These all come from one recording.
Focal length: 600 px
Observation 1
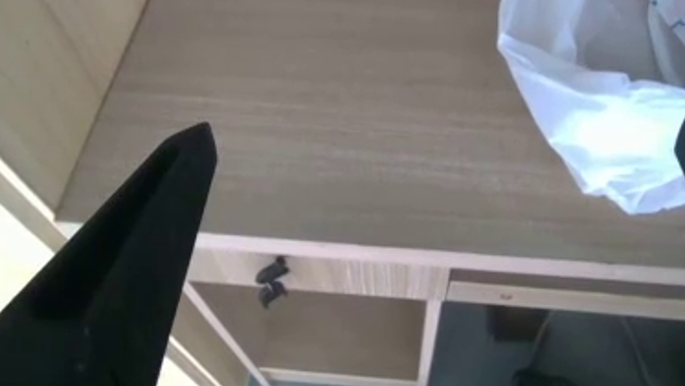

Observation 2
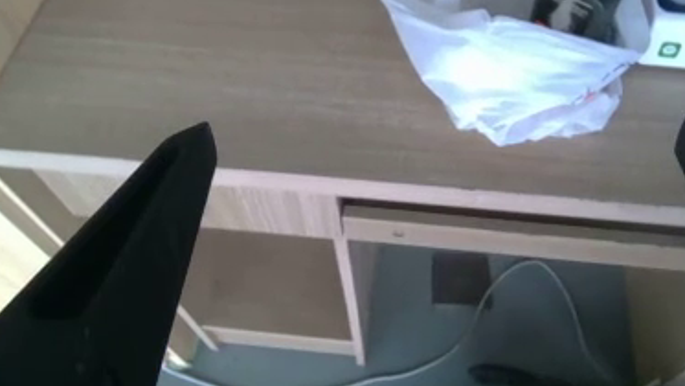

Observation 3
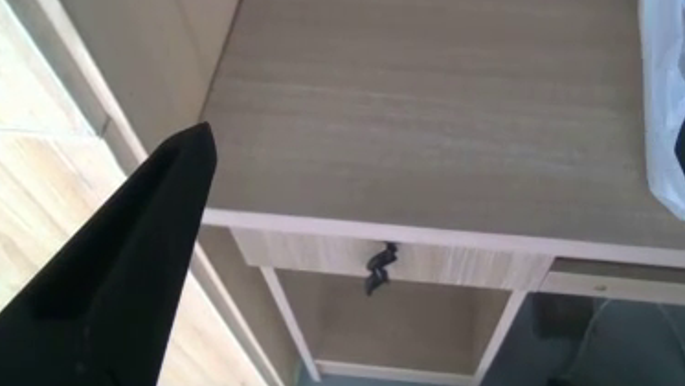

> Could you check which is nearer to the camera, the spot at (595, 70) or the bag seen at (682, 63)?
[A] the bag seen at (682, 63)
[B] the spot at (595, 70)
[A] the bag seen at (682, 63)
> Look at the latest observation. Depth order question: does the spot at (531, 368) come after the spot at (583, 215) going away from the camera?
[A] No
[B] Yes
[B] Yes
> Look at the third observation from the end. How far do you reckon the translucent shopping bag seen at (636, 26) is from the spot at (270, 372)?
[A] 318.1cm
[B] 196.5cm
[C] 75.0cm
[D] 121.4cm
[C] 75.0cm
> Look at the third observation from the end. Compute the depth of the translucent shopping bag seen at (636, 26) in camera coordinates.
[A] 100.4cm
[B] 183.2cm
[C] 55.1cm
[C] 55.1cm
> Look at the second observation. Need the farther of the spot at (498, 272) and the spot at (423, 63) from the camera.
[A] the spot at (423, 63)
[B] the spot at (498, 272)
[B] the spot at (498, 272)
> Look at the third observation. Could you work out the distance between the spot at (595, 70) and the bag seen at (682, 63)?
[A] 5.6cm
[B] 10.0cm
[B] 10.0cm
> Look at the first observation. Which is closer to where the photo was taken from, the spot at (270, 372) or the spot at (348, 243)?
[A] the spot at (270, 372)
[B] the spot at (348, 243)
[B] the spot at (348, 243)
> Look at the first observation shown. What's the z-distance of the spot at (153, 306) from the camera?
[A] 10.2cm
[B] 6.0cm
[A] 10.2cm
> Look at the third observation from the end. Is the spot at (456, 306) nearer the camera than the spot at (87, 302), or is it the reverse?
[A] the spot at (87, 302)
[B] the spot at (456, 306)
[A] the spot at (87, 302)
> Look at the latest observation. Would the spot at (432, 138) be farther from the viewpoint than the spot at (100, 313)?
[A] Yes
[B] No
[A] Yes
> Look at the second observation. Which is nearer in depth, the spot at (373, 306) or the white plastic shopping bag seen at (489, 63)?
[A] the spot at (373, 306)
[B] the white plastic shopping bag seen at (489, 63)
[B] the white plastic shopping bag seen at (489, 63)
